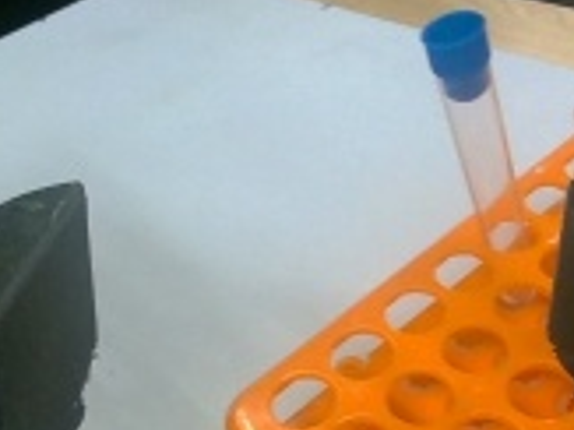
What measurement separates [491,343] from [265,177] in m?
0.189

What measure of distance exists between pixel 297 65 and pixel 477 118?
0.275m

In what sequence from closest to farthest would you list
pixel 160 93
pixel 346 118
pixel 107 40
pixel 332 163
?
pixel 332 163 → pixel 346 118 → pixel 160 93 → pixel 107 40

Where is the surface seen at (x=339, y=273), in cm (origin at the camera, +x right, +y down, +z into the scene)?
(2.2, 2.4, 32.1)

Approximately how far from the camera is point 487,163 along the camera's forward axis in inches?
8.72

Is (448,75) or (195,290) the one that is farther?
(195,290)

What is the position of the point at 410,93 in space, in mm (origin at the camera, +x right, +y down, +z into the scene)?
(67, -66, 424)

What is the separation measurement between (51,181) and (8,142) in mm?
64

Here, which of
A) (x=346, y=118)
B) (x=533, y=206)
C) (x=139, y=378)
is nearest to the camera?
(x=533, y=206)

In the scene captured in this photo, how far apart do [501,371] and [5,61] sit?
18.07 inches

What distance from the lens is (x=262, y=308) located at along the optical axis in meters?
0.312

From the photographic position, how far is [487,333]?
219 mm

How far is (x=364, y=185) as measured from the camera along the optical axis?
36.6cm

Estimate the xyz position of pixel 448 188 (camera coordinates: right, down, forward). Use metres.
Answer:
(0.074, -0.012, 0.354)

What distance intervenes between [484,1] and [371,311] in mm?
374

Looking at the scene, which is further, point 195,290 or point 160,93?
point 160,93

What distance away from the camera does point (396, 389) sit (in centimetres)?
20.9

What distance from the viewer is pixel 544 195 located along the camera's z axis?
0.266 metres

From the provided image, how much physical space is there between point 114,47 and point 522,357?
409mm

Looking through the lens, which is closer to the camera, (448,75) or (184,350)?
(448,75)

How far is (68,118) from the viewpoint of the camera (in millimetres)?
470

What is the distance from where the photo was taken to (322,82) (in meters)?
0.450

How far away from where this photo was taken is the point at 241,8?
556 millimetres
